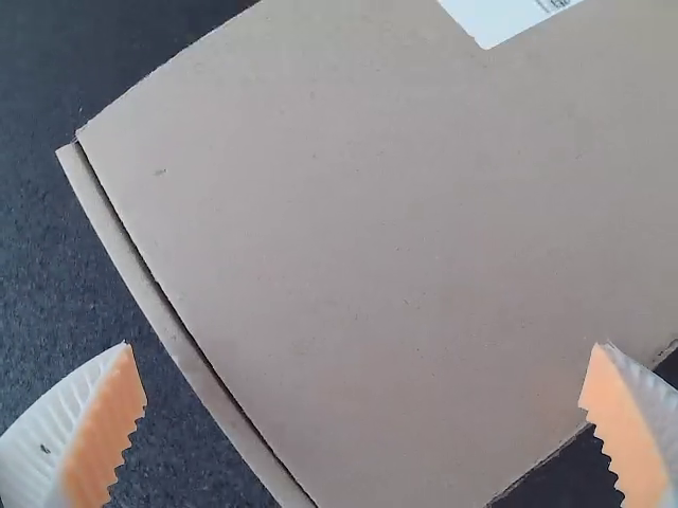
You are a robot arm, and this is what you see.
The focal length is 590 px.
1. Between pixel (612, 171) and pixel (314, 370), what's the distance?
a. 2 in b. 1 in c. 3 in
c
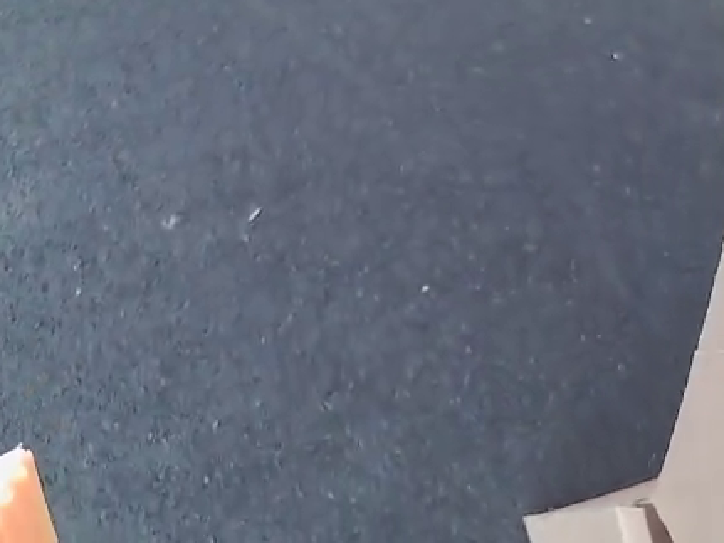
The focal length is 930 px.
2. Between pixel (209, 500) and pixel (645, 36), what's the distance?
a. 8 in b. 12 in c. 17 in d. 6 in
a
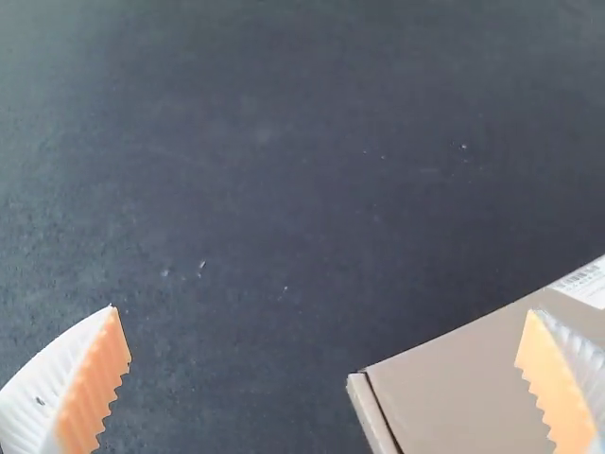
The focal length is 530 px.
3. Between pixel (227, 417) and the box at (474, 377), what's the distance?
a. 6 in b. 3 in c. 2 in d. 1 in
a
